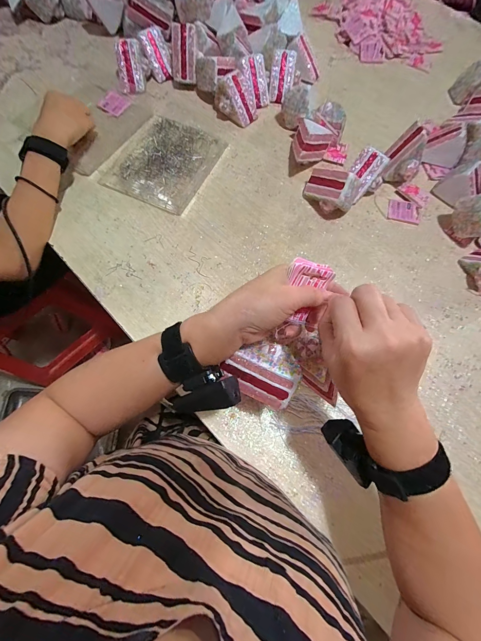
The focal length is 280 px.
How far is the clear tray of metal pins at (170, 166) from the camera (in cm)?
54.9
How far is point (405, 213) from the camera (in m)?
0.525
